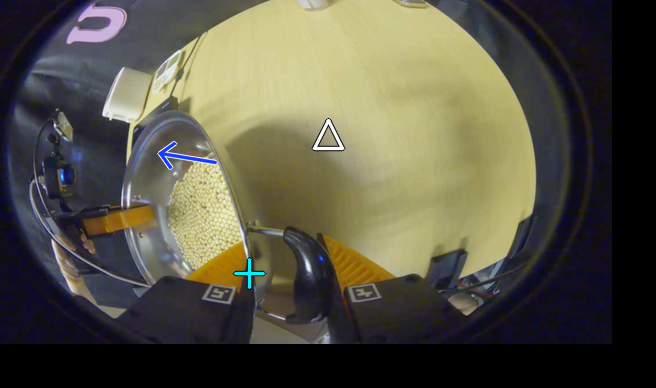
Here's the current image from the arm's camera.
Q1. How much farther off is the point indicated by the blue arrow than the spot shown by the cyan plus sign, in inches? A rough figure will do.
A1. 5 in

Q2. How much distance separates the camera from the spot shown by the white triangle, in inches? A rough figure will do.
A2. 10 in

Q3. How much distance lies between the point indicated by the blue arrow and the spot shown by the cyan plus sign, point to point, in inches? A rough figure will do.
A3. 9 in

